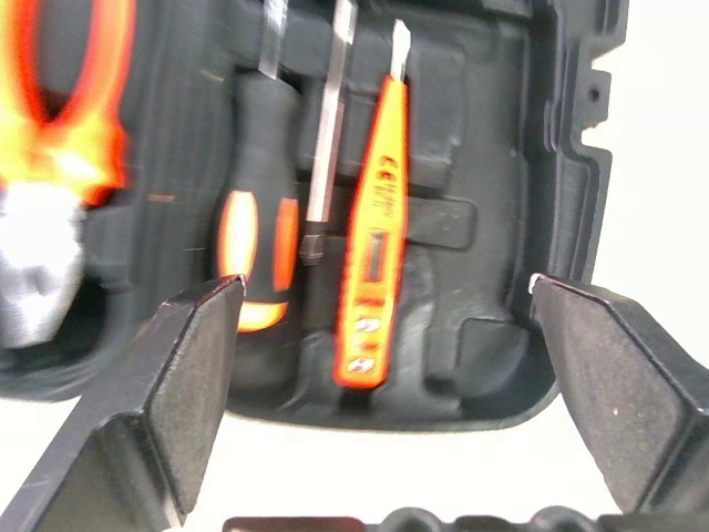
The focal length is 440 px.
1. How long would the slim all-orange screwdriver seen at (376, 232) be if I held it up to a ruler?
11.1cm
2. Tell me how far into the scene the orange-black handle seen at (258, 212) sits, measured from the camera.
14.0cm
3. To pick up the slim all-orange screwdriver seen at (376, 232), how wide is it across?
1.9cm
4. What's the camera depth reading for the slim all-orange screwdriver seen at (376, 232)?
14.7cm
